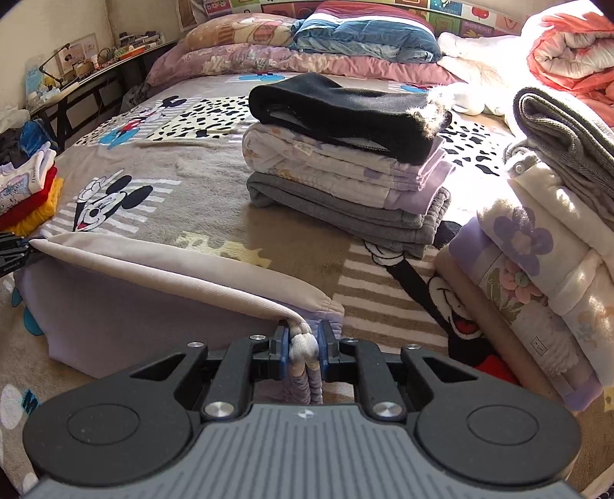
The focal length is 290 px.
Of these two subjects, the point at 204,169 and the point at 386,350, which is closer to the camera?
the point at 386,350

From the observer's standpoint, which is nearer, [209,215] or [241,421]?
[241,421]

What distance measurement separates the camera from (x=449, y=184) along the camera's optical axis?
1.324ft

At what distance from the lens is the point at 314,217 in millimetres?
362

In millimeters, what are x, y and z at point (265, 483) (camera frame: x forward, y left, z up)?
(37, 6, -37)

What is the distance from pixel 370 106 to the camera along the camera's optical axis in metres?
0.27

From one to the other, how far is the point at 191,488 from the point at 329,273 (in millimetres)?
281

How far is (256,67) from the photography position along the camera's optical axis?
3.067 ft

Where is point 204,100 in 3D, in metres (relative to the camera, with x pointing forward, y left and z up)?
(0.780, 0.317, 0.509)

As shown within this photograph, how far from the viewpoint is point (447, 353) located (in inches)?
9.36

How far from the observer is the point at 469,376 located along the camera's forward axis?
66 mm

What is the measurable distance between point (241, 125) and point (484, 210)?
549mm

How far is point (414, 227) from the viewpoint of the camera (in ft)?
0.97

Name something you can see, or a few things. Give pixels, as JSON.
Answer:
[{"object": "lilac garment", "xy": [127, 307]}]

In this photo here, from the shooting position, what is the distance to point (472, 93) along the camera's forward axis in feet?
1.96

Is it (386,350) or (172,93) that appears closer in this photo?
(386,350)

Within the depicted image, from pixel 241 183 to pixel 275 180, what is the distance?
0.334ft

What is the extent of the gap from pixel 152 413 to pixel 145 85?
1.67 meters
